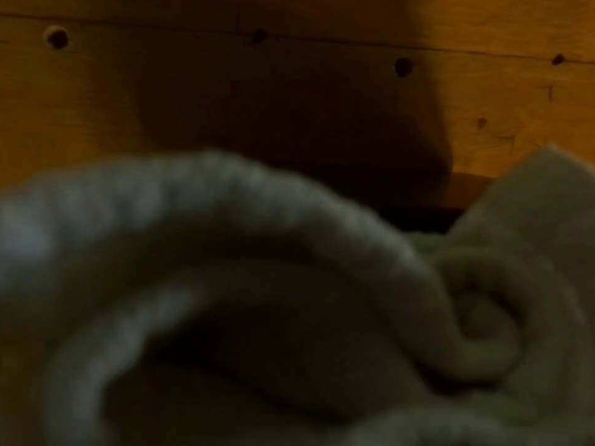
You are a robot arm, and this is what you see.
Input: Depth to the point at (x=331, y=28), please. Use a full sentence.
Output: Measured from the camera, the point at (x=331, y=28) is 210 millimetres away.
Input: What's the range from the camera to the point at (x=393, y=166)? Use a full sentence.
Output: From the lens, the point at (x=393, y=166) is about 227 millimetres away.
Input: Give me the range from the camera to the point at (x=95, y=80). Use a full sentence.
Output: The image puts the point at (x=95, y=80) at a depth of 205 millimetres.
